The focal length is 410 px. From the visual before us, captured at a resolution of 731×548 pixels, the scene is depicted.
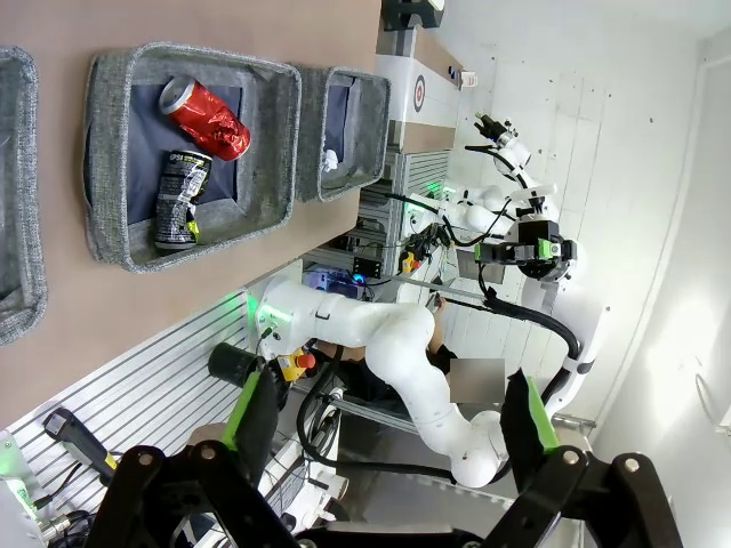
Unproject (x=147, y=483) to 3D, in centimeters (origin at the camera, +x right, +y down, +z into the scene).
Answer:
(-5.4, 4.9, 8.2)

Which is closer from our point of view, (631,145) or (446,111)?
(446,111)

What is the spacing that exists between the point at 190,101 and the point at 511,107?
3253mm

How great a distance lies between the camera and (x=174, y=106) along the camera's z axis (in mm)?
376

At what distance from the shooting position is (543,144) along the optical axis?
306.5cm

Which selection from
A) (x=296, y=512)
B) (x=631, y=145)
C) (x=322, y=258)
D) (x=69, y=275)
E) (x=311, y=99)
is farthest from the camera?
(x=631, y=145)

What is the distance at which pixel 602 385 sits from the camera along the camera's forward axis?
3472mm

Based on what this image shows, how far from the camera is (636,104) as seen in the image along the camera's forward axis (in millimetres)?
2621

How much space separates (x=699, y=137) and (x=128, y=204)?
11.944 ft

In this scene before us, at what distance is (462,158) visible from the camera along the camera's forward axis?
121.95 inches

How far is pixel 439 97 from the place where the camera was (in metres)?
2.15

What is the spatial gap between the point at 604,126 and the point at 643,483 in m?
3.52

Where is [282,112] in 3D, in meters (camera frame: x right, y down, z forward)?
(-0.122, -0.233, 0.534)

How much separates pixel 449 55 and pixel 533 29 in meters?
1.25

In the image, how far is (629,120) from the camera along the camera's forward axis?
2.69 metres

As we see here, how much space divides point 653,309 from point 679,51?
2192 mm

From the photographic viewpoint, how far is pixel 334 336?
916mm

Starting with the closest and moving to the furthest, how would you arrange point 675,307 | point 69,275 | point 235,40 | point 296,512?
point 69,275
point 235,40
point 296,512
point 675,307

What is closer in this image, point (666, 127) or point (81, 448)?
point (81, 448)

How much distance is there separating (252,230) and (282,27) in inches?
12.89

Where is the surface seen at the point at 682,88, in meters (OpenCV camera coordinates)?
(2.503, -1.540, 2.377)

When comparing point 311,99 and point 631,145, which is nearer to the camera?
point 311,99

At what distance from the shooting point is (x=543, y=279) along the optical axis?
2.081ft
